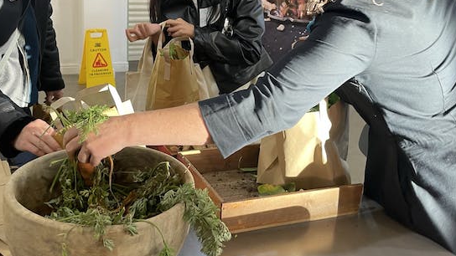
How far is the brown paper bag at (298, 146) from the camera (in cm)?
129.5
